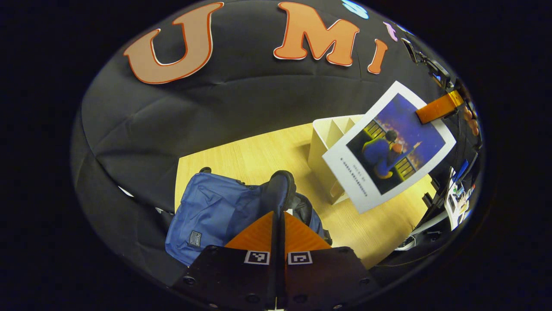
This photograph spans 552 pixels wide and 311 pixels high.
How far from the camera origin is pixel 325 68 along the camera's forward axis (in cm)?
42.9

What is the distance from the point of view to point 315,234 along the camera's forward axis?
9.5cm

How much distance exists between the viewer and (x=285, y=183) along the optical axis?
0.180 metres

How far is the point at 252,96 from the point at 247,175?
344 millimetres

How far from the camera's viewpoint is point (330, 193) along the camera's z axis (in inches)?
17.11

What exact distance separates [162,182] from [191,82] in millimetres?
592

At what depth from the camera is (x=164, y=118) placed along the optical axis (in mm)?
362

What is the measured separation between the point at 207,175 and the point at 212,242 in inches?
8.56

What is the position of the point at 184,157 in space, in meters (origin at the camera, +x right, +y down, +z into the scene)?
(-0.466, -0.004, 0.601)

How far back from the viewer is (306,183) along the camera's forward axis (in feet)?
1.643

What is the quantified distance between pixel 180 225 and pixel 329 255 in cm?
37.6

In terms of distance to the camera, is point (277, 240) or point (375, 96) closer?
point (277, 240)

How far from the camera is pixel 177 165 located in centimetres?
58.5

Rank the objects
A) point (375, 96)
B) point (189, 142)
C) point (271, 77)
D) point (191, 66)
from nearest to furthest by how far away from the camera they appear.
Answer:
point (191, 66) < point (271, 77) < point (189, 142) < point (375, 96)

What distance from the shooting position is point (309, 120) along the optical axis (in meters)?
0.724

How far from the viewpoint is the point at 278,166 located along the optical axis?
558 millimetres

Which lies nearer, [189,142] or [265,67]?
[265,67]

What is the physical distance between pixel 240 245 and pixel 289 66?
1.782 ft

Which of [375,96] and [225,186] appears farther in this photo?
[375,96]

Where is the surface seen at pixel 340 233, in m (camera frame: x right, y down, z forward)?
(0.213, 0.279, 0.348)

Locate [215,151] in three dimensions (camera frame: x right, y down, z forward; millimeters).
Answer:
(-288, -34, 622)

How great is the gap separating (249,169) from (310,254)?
1.642 feet

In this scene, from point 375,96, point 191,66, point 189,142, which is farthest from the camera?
point 375,96
